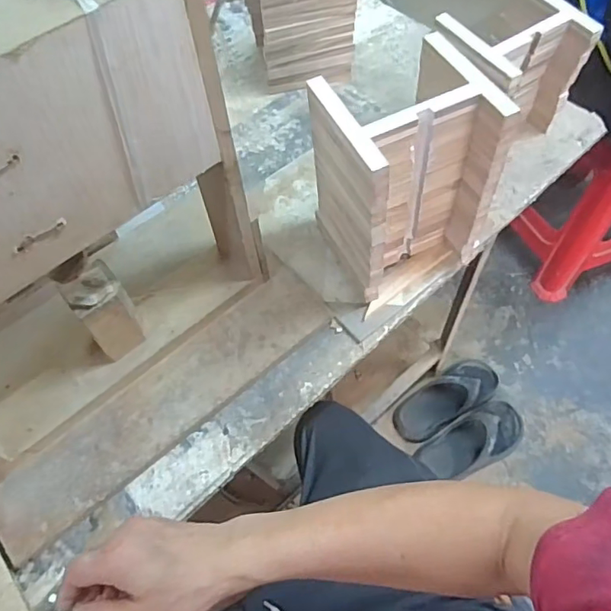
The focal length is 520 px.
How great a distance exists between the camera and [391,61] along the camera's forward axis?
919mm

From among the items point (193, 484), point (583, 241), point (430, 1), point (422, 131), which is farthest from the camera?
point (430, 1)

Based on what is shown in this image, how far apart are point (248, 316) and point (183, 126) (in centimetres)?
30.7

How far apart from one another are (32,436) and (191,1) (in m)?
0.492

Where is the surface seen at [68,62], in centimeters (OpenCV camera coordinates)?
(-15.5, -15.9, 33.2)

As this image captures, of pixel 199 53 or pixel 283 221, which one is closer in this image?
pixel 199 53

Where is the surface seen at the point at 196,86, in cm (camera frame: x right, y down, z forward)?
(-8.9, -17.8, 41.6)

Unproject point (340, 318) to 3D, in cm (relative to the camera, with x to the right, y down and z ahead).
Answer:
(4.5, 1.7, 69.0)

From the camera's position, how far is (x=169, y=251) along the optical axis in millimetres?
735

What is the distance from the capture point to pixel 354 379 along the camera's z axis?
1.327 m

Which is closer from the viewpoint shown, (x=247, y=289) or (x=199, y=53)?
(x=199, y=53)

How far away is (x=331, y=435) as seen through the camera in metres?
0.746

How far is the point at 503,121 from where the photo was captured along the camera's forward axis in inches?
19.95

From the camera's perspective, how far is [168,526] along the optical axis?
1.393ft

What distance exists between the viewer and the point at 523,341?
1.346 metres

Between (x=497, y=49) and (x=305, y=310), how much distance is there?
0.414 meters

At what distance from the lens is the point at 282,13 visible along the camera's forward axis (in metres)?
0.785

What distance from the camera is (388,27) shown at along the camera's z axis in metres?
0.962

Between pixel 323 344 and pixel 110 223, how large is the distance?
32.5 centimetres

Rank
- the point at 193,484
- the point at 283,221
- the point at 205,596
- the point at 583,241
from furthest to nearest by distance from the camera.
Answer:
the point at 583,241 → the point at 283,221 → the point at 193,484 → the point at 205,596

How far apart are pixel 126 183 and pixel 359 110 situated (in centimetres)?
55.1

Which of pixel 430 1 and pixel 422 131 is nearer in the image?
pixel 422 131

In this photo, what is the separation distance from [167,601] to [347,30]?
81.0 cm
